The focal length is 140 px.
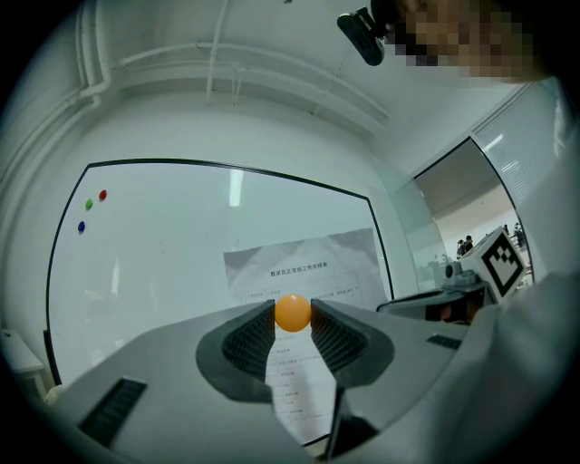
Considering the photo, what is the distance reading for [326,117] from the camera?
5.195 feet

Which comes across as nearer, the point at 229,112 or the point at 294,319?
the point at 294,319

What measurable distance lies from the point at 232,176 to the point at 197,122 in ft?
3.183

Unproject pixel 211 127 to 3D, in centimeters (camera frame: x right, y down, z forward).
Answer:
(-59.8, -79.1, 79.7)

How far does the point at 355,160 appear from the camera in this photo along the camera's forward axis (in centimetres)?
134.6

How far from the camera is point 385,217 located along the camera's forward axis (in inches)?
39.46

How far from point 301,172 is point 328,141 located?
0.772 m

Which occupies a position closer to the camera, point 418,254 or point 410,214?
point 418,254

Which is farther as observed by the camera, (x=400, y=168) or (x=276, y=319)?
(x=400, y=168)

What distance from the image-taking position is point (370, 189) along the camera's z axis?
3.879 ft

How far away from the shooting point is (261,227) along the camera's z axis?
13.56 inches

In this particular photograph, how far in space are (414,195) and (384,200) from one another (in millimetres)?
393

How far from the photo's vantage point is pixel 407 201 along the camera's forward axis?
1037mm

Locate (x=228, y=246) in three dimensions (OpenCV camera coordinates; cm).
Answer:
(-14.2, 3.4, 29.6)

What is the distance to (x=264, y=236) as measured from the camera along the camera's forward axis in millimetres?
338

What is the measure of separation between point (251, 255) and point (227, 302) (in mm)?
116

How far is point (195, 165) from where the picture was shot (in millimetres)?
333

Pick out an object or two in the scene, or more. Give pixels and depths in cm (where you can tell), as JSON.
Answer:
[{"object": "paper", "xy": [304, 269]}, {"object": "magnet", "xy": [293, 312], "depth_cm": 10.3}]
